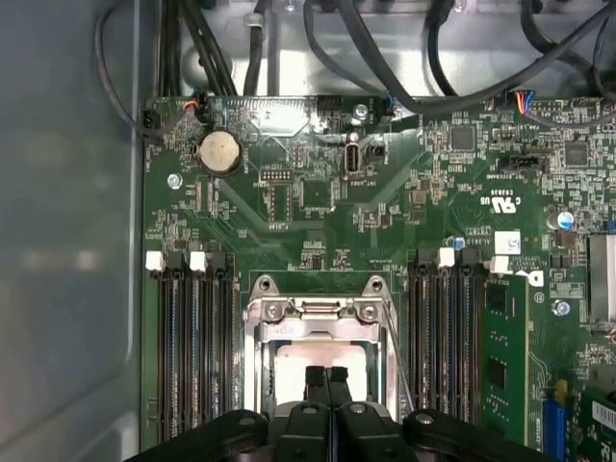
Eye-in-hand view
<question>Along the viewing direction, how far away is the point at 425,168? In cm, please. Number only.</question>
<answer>19.3</answer>
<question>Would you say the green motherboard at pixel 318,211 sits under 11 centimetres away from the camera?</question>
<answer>Nope.</answer>
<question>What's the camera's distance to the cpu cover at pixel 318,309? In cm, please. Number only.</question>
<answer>18.5</answer>
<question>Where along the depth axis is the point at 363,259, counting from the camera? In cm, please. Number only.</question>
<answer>19.2</answer>
